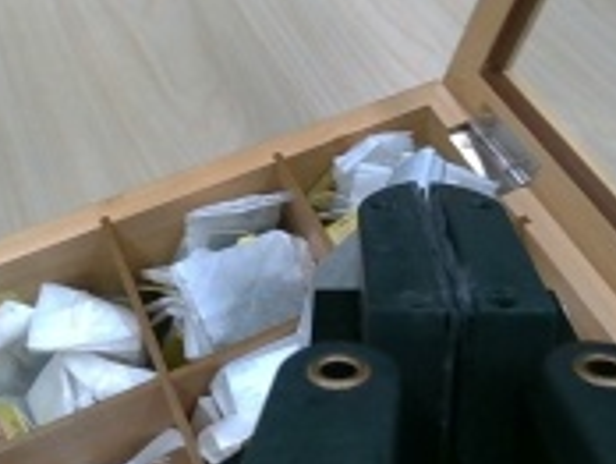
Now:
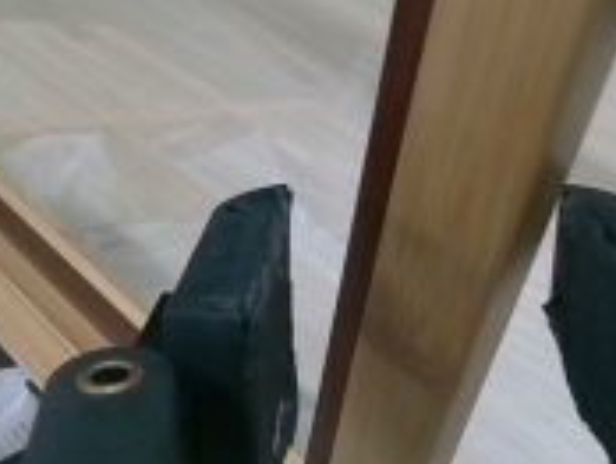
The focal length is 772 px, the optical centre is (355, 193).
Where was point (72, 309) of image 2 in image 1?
out of view
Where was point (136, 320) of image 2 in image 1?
out of view
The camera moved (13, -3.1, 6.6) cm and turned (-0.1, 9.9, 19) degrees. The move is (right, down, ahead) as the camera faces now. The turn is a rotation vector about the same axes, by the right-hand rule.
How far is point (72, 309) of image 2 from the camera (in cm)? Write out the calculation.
Match in image 1: out of view, so can't triangulate
Depth ≈ 20.4 cm
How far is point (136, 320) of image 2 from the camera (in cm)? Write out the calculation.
Match in image 1: out of view, so can't triangulate
Depth ≈ 19.5 cm
